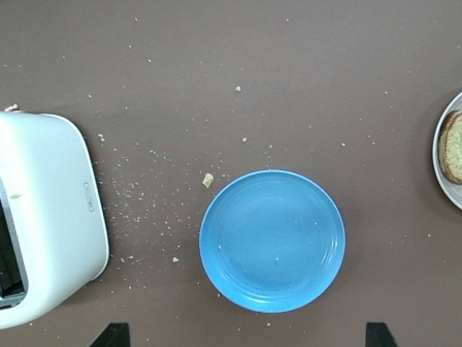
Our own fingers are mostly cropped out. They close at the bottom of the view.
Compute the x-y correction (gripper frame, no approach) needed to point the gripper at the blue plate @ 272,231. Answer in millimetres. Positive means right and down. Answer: (7, 44)
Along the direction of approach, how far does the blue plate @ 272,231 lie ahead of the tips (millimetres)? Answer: 392
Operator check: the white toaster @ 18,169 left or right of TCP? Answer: left
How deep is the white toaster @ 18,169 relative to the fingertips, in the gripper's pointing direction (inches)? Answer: 8.9
